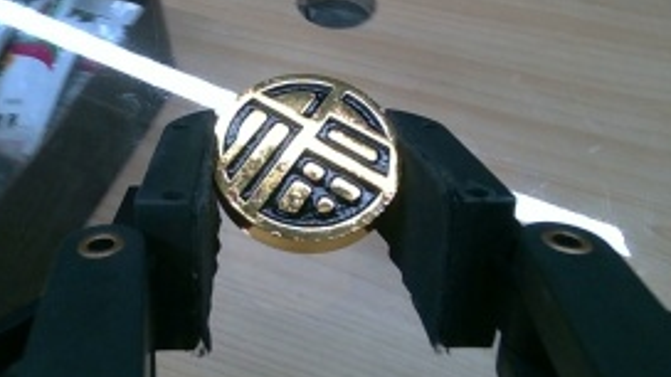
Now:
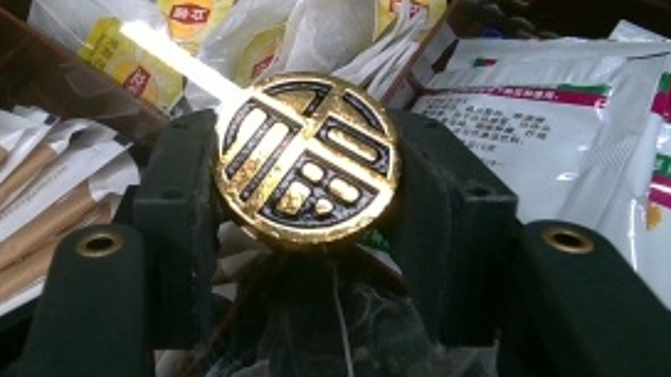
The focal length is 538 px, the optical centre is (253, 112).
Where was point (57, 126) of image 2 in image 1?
out of view
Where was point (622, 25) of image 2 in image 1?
out of view
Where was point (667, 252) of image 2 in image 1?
[11, 73]
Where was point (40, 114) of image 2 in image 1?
out of view
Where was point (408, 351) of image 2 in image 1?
out of view
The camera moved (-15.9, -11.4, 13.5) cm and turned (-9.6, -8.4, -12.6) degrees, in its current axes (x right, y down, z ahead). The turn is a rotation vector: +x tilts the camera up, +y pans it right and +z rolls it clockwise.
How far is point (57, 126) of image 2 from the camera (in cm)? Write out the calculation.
Match in image 1: out of view, so can't triangulate
Depth ≈ 15.5 cm
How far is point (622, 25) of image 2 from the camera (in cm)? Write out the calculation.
Match in image 1: out of view, so can't triangulate
Depth ≈ 16.5 cm
